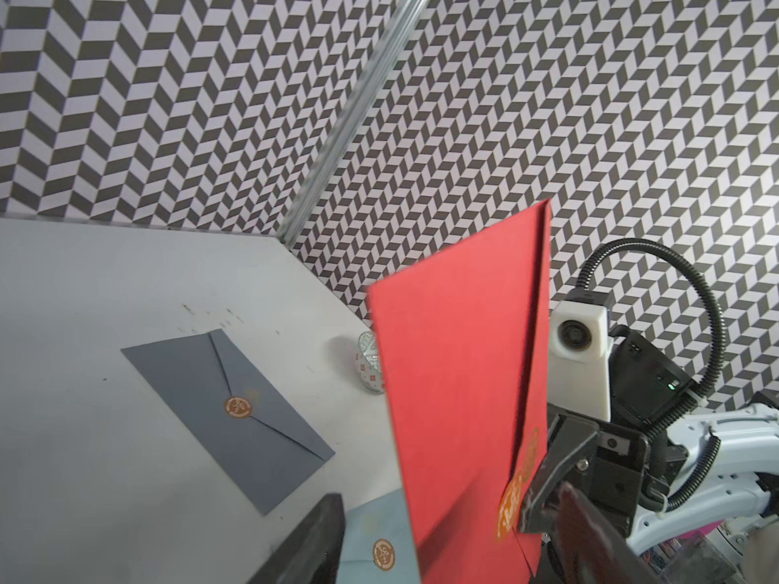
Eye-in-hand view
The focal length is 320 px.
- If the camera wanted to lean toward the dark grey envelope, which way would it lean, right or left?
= left
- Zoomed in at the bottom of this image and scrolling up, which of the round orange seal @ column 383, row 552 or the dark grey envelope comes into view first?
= the round orange seal
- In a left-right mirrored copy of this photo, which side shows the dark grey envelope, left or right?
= right
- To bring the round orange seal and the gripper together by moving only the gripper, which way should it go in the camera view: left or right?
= left
